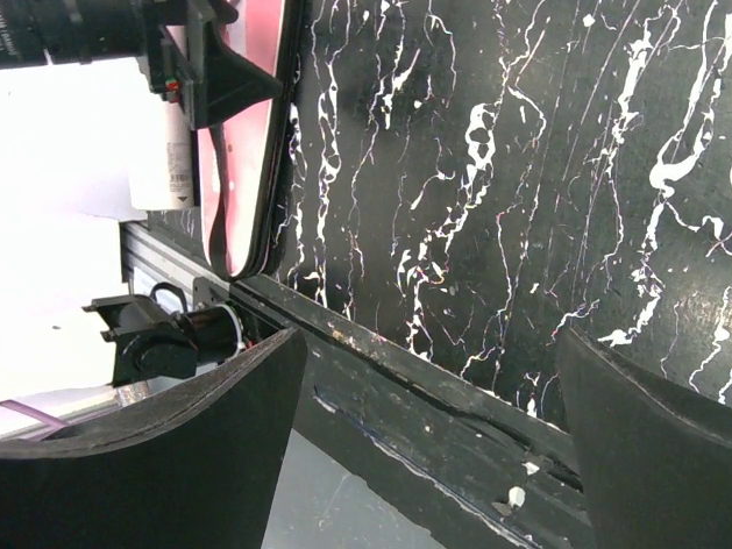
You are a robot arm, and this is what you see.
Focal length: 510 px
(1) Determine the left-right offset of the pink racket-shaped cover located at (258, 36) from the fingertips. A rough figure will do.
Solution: Left: 6 in.
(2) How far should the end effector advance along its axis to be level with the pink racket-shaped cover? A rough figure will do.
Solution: 15 in.
